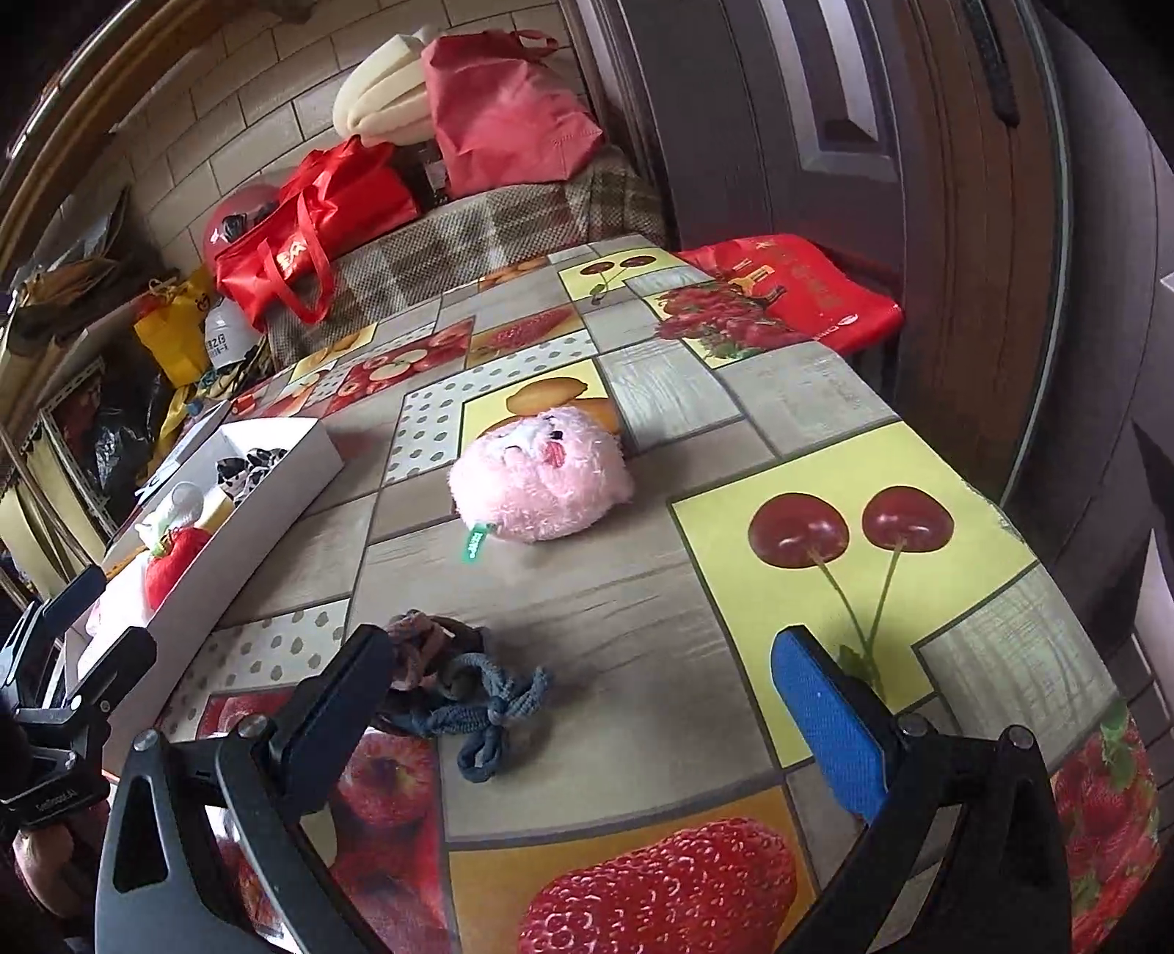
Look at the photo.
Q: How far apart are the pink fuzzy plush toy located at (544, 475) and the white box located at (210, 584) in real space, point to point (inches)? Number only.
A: 9.0
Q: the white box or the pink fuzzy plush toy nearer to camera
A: pink fuzzy plush toy
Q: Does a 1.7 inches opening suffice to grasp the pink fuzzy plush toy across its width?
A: no
